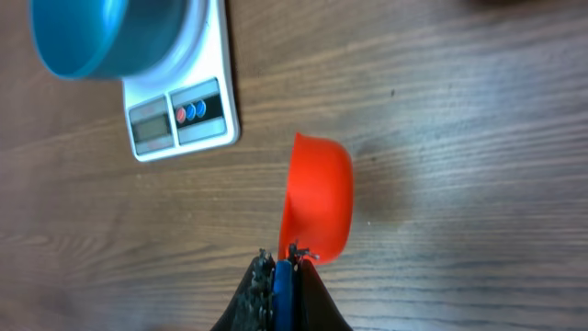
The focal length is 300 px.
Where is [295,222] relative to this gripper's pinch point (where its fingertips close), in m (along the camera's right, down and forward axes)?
(0.002, -0.010, 0.034)

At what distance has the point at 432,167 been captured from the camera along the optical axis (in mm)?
209

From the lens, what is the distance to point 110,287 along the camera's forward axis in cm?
39.9

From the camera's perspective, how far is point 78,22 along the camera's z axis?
315mm

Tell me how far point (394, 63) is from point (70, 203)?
0.49 metres

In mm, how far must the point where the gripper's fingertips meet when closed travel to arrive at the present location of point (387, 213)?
148

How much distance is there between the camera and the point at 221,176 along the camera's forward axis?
0.995ft

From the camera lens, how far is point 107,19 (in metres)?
0.33

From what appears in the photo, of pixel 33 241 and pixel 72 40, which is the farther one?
pixel 33 241

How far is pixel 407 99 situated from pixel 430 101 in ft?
0.05

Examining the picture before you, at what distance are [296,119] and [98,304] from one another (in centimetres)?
39.1

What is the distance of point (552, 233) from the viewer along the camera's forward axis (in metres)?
0.18

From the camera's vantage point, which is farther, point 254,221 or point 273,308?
point 254,221

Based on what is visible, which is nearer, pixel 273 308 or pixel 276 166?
pixel 273 308

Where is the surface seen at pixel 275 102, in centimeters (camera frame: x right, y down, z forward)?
(-1.5, -5.6, 27.3)

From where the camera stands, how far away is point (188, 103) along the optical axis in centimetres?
29.9

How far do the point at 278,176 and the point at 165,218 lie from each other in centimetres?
16.2

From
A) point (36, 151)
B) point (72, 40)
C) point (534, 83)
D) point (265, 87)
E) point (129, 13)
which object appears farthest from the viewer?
point (36, 151)

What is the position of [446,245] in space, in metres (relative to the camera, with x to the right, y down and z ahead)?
(0.106, 0.056, 0.204)

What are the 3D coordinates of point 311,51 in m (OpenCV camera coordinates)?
(0.017, -0.097, 0.255)

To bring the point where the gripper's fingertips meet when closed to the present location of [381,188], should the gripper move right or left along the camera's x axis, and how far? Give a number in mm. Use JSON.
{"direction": "right", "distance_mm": 68}

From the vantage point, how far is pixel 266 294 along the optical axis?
0.222 feet

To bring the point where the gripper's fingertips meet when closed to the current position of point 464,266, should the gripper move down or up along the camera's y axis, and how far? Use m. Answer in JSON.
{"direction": "down", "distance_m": 0.034}

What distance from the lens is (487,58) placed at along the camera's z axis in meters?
0.19

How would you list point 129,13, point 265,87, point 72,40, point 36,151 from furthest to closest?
point 36,151 → point 72,40 → point 265,87 → point 129,13

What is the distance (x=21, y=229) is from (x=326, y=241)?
25.54 inches

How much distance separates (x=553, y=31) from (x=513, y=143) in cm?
6.9
